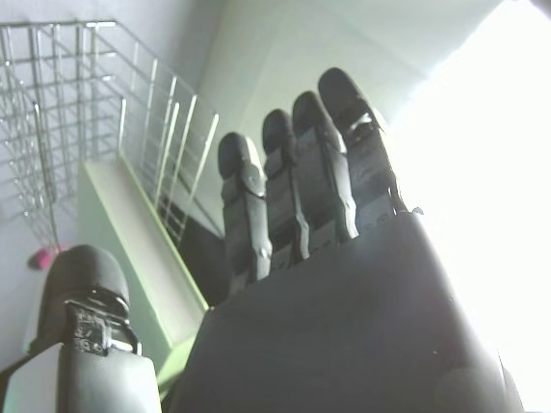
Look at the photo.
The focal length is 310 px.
Need depth of the surface at (252, 116) from the camera.
=> 18.3 inches.
Need depth of the surface at (408, 31) from the camera.
=> 12.6 inches.
Need depth of the surface at (3, 123) from the camera.
=> 11.4 inches.
Need depth of the surface at (11, 64) from the camera.
=> 10.3 inches.
